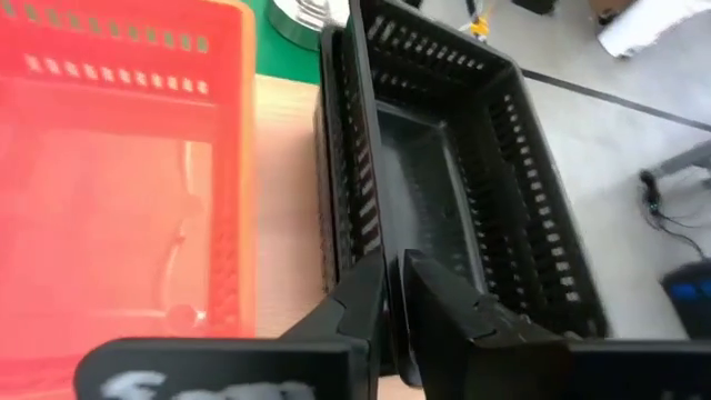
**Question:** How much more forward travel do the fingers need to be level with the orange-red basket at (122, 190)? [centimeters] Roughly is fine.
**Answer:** Roughly 6 cm.

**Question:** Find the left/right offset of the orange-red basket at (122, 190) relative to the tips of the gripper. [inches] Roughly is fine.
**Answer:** 5 in left.

